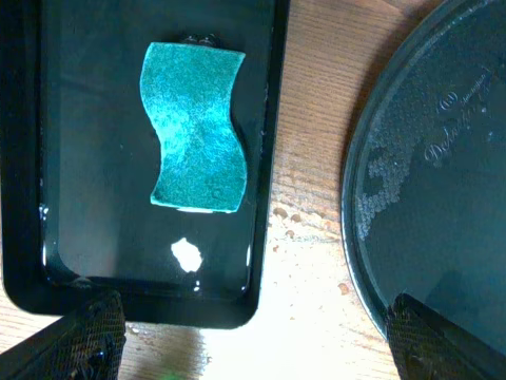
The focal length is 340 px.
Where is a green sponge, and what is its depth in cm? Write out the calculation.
Pixel: (189, 72)
Endpoints: (191, 45), (195, 210)
Apparent span = √((195 − 191)² + (210 − 45)²) = 165 px
Real span ≈ 11.3 cm
Depth = focal length × real span ÷ apparent span = 340 × 11.3 ÷ 165 = 23.3 cm
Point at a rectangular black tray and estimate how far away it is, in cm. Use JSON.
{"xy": [89, 236], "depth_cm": 27.9}
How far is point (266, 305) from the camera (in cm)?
29.7
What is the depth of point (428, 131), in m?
0.268
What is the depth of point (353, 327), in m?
0.303
